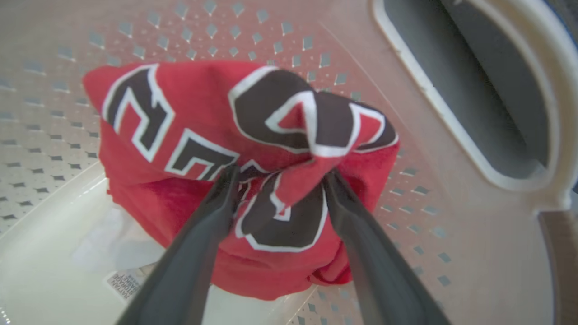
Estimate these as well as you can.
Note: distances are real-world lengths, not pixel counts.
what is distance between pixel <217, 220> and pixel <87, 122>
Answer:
Just about 11.8cm.
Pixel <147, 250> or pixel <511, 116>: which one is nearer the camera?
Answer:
The closer one is pixel <147, 250>.
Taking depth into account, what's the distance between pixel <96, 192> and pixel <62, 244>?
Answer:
About 4.7cm apart.
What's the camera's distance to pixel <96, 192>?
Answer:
Estimated at 16.7cm.
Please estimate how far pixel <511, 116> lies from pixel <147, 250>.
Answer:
I'd say 39.9cm.
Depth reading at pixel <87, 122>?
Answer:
Estimated at 12.8cm.
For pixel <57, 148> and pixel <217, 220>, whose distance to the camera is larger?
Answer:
Pixel <57, 148> is the more distant one.
